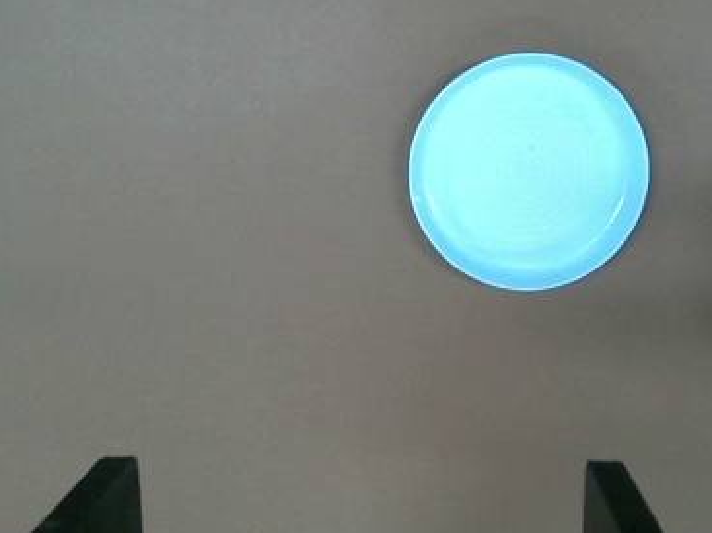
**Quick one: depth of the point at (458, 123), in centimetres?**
~59.1 cm

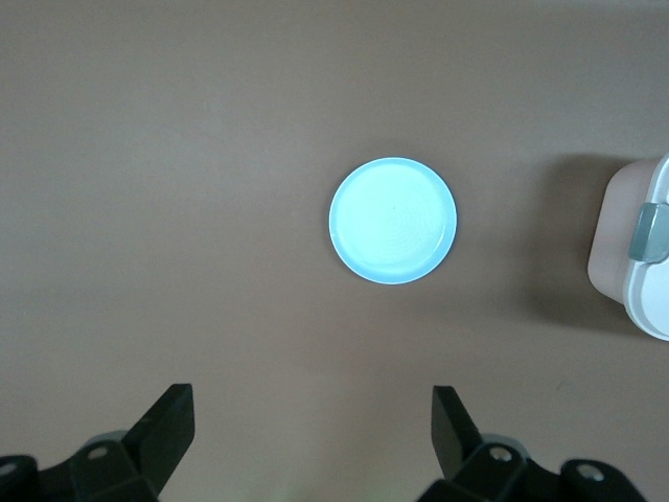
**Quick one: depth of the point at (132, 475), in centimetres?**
~9.3 cm

